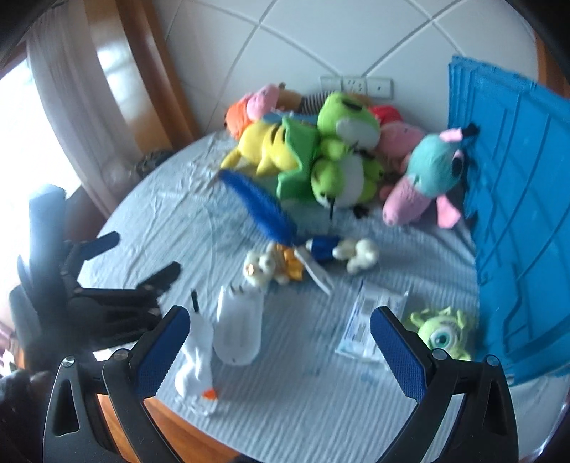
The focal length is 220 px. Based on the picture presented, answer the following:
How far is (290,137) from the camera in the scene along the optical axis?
30.9 centimetres

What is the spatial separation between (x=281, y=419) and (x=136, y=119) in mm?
1318

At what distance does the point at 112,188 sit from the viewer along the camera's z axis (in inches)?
47.55

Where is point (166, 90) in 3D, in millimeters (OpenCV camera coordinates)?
(-512, -685, 710)

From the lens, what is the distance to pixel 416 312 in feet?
0.829

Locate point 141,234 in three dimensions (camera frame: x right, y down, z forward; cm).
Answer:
(-37.1, -2.5, 50.5)

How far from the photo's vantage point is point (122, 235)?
0.530 meters

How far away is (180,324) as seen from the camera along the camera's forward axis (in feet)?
0.322

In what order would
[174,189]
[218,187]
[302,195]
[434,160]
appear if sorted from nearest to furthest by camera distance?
[434,160]
[302,195]
[218,187]
[174,189]

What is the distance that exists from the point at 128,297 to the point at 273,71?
33.87 inches

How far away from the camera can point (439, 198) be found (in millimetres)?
290

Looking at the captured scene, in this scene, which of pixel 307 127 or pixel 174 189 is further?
pixel 174 189

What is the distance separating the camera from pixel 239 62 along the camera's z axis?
0.636 m

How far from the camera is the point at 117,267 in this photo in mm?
446

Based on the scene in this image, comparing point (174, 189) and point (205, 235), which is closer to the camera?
point (205, 235)

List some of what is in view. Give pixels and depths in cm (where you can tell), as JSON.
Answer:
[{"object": "green one-eyed toy", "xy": [442, 335], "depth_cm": 18.4}, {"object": "white goose plush", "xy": [196, 356], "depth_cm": 23.6}, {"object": "flat packet", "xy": [367, 321]}, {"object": "blue feather", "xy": [257, 206], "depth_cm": 41.5}, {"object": "blue plastic crate", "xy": [517, 213]}, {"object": "green frog", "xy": [342, 149], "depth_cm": 29.3}]

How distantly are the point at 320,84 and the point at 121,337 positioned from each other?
0.855 m

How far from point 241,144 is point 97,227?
158.0 cm
